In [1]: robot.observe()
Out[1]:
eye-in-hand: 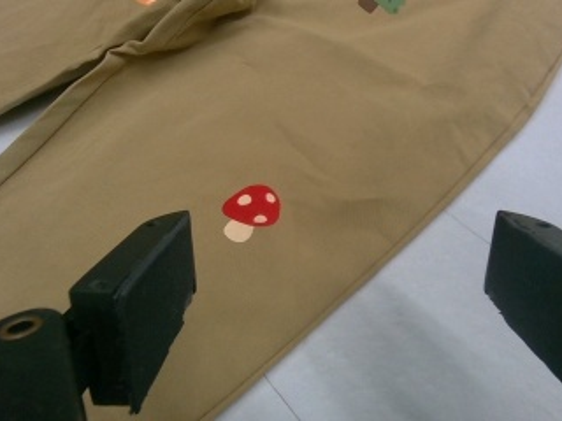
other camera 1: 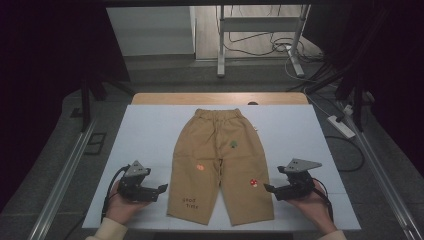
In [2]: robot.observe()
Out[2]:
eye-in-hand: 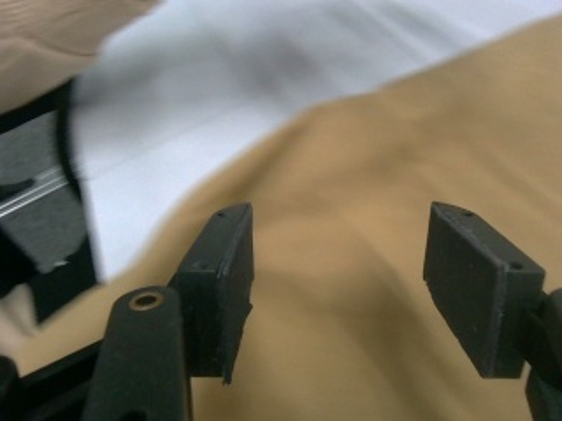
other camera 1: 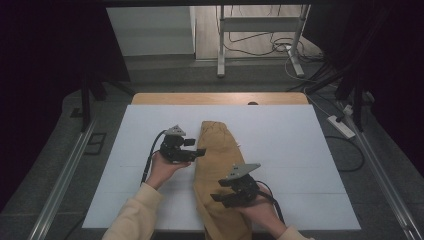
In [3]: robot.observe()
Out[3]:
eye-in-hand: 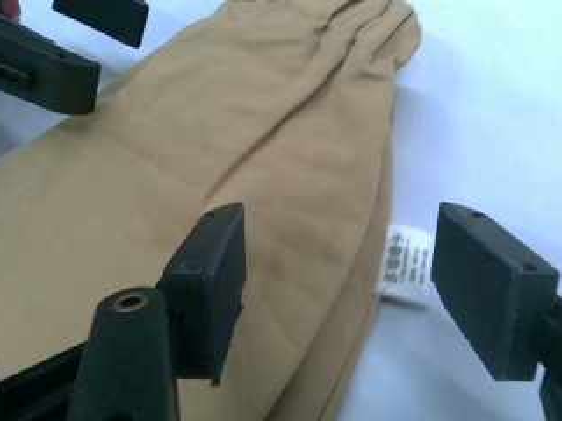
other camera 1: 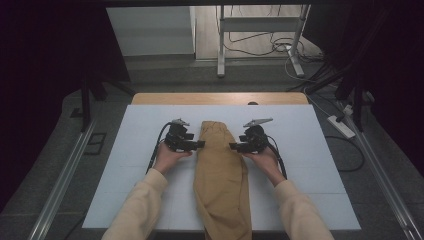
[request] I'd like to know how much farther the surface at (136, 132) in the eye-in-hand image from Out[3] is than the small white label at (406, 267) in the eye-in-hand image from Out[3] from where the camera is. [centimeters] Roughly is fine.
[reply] Approximately 6 cm.
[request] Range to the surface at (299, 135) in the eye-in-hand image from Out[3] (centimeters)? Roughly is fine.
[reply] Approximately 16 cm.
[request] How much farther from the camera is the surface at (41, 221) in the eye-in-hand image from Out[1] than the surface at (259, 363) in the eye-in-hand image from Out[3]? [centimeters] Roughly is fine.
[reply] 6 cm.
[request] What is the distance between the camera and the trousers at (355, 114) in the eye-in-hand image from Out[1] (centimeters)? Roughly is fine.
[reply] Approximately 18 cm.
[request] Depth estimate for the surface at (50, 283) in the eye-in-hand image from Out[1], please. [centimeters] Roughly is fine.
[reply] Approximately 15 cm.
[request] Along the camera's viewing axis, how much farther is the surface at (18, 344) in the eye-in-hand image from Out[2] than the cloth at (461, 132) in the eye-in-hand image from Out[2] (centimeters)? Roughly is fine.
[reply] Approximately 8 cm.
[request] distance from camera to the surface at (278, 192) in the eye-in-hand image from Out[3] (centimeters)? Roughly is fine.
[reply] Approximately 14 cm.
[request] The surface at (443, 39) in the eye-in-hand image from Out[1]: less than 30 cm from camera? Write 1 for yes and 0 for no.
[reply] 1
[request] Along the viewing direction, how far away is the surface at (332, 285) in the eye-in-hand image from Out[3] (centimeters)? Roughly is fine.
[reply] Approximately 11 cm.
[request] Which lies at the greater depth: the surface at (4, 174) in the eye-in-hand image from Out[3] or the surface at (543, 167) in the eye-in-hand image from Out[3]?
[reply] The surface at (4, 174) in the eye-in-hand image from Out[3].
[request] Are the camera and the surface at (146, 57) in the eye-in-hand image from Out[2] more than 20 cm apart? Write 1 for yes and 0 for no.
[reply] 1
